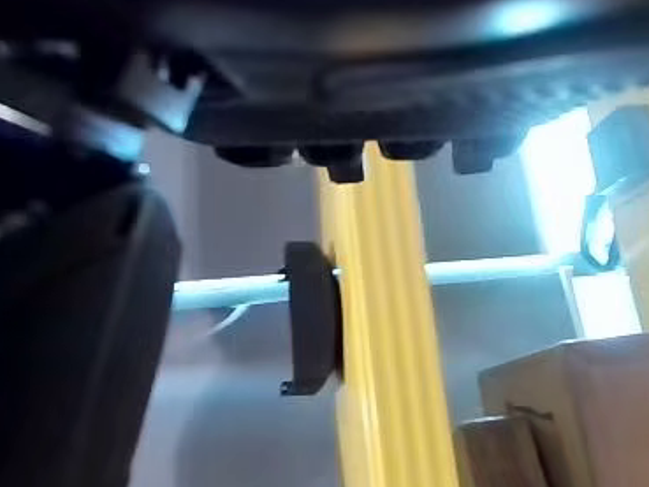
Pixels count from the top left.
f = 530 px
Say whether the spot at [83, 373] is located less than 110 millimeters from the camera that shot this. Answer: yep
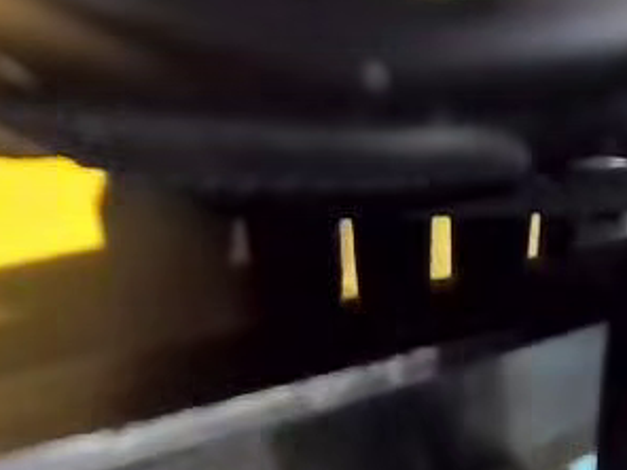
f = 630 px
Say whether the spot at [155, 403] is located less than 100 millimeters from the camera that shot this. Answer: yep
